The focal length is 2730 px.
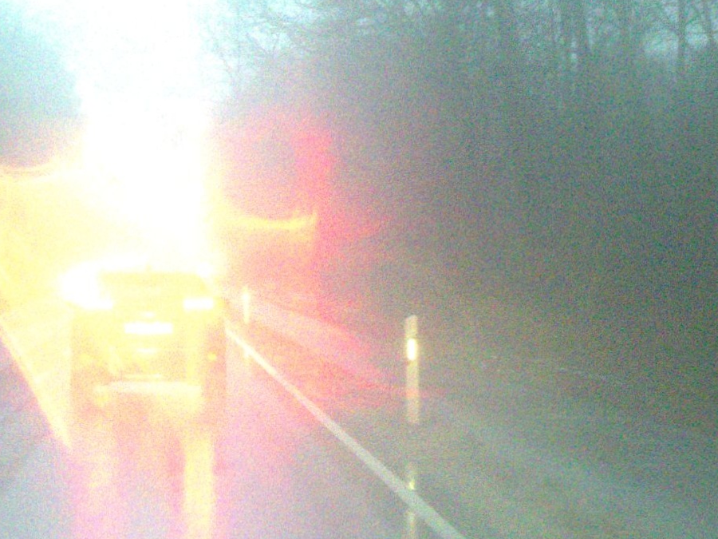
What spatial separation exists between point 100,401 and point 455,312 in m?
4.50

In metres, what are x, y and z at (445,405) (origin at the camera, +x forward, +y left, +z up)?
(27.02, -0.85, -1.33)

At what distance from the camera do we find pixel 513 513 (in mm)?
17669

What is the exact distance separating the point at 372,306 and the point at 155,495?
3854 millimetres

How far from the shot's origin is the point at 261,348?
2951cm

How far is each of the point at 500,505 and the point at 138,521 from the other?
38.4 feet

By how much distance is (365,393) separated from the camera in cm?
2701

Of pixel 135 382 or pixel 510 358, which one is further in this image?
pixel 135 382

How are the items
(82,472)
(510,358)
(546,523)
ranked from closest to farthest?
(546,523) → (510,358) → (82,472)

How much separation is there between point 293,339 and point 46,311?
2694 mm

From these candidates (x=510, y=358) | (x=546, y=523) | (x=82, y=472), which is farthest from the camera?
(x=82, y=472)

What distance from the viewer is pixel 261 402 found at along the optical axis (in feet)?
96.3

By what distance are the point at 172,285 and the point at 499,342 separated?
4.18 metres

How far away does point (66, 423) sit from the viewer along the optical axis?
29382 millimetres

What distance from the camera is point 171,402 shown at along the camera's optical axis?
2943 cm

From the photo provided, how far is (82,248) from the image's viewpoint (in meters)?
29.3

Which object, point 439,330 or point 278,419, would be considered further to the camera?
point 278,419

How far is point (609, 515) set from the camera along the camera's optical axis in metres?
18.2

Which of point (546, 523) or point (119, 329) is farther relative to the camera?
point (119, 329)

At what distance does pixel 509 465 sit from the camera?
855 inches

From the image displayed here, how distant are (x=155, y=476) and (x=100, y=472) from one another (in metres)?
0.59

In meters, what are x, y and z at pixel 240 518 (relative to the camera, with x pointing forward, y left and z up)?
(29.37, 1.27, -2.66)

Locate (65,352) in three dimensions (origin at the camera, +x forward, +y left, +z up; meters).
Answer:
(29.45, 3.17, -0.89)
